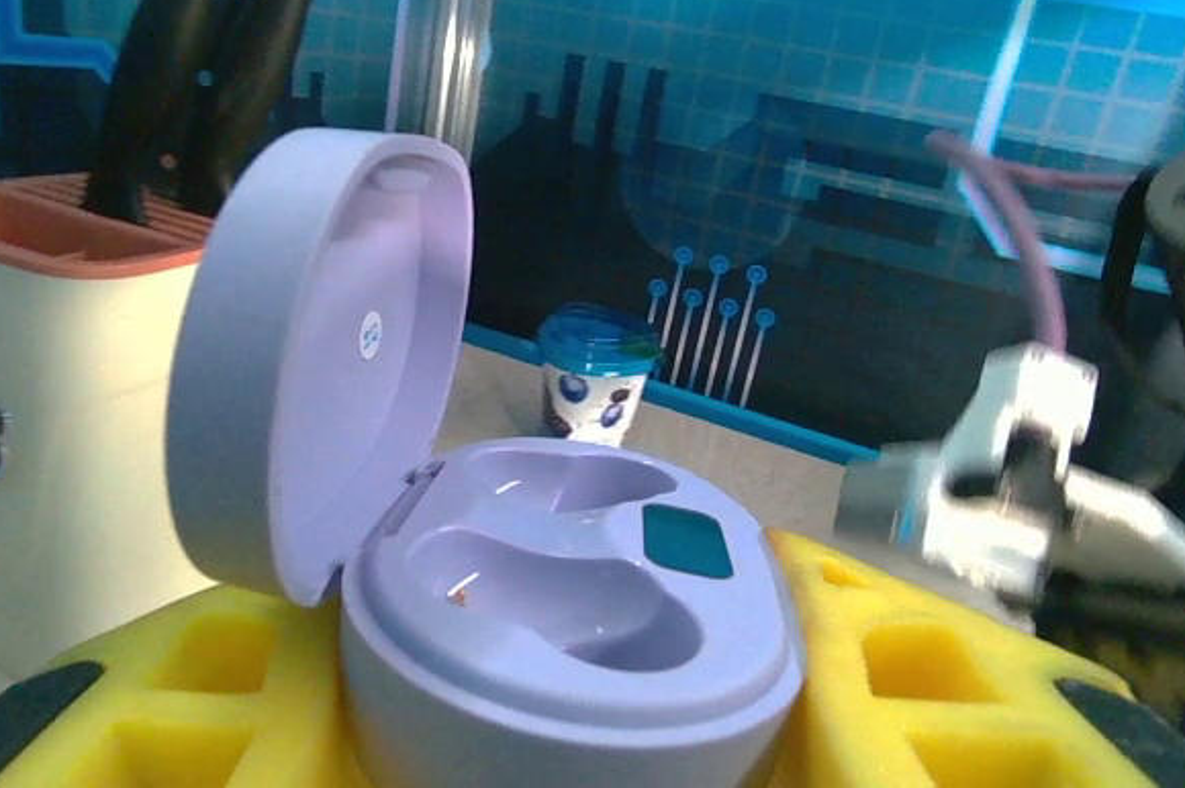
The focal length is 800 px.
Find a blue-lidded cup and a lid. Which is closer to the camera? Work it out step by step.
Blue-lidded cup: pixel (599, 354), depth ≈ 56.6 cm
Lid: pixel (319, 343), depth ≈ 7.5 cm
Compare the depths: 7.5 < 56.6
Answer: lid
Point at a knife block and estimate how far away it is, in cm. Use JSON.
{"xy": [45, 307], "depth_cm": 28.5}
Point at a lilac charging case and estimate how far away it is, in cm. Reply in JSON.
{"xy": [569, 615], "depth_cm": 6.7}
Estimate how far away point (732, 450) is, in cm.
68.5
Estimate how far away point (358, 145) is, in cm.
6.4
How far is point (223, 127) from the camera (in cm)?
34.9
